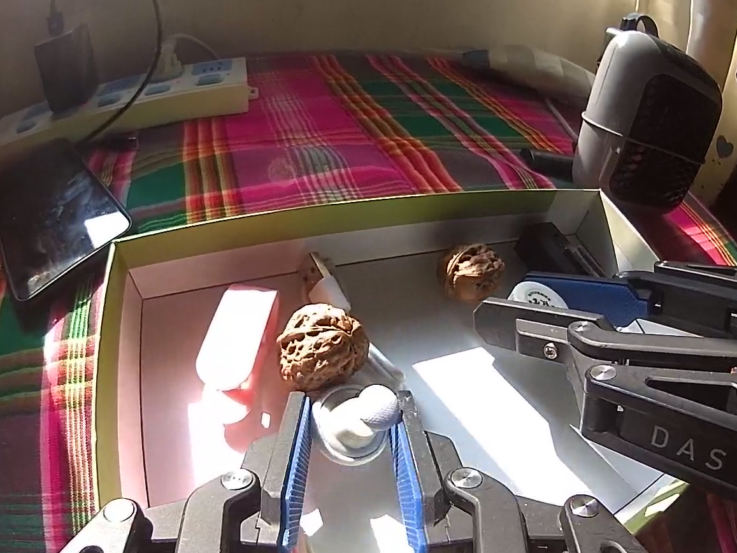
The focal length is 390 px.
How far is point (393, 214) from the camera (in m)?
0.159
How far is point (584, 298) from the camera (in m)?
0.139
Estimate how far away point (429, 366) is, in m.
0.148
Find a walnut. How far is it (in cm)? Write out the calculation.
Pixel: (323, 346)
Edges: (279, 358), (364, 329)
Apparent size = sqrt((364 - 279)**2 + (358 - 329)**2) = 90 px
True size ~ 2.8 cm
Distance from the camera = focal length * true size / apparent size = 390 * 2.8 / 90 = 12.1 cm
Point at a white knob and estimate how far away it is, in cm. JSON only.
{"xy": [366, 415], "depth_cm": 10.2}
